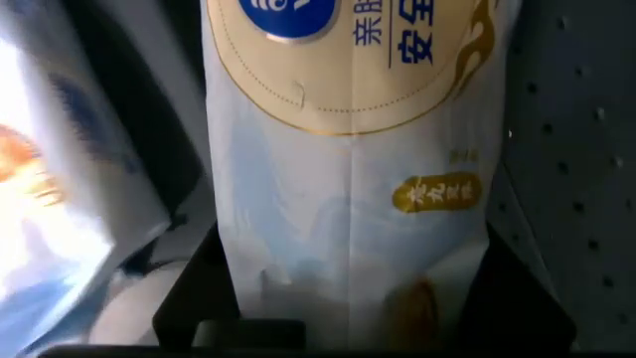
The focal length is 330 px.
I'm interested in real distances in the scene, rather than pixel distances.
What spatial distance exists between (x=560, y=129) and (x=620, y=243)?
67mm

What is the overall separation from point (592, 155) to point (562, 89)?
0.037 m

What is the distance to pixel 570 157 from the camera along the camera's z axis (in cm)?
17.3

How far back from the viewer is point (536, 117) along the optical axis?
18.0 cm

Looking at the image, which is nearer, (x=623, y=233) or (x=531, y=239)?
(x=623, y=233)

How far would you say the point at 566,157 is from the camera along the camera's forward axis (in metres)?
0.175

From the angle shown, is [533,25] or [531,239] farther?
[531,239]

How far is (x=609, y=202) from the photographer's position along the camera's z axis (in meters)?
0.166

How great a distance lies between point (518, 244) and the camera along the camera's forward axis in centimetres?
22.0

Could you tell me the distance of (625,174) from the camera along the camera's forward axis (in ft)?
0.512

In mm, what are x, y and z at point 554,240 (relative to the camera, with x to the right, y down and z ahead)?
(148, 37, 198)

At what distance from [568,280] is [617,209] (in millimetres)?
61

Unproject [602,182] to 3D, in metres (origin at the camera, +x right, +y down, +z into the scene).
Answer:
(0.149, 0.001, 0.165)

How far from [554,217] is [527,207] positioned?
0.015 metres

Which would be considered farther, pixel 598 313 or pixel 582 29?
pixel 598 313

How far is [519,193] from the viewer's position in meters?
0.205

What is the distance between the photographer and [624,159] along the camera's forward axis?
154mm

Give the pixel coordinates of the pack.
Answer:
(348, 199)
